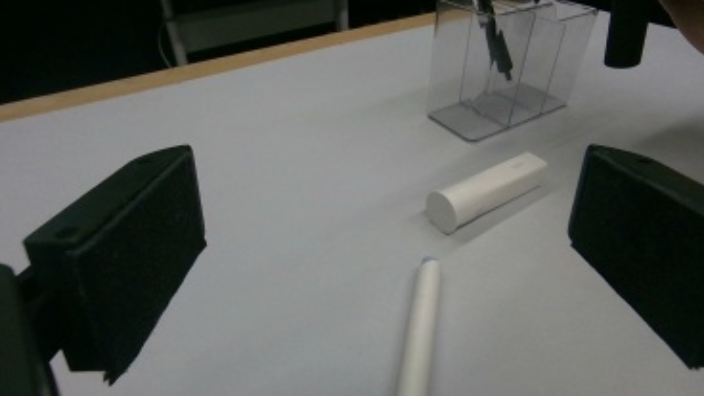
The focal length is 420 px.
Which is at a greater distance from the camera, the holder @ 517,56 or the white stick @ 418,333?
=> the holder
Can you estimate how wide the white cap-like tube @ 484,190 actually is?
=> 2.5 centimetres
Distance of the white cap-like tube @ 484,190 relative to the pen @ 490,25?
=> 11.7 centimetres
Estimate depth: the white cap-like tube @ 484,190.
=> 26.1 centimetres
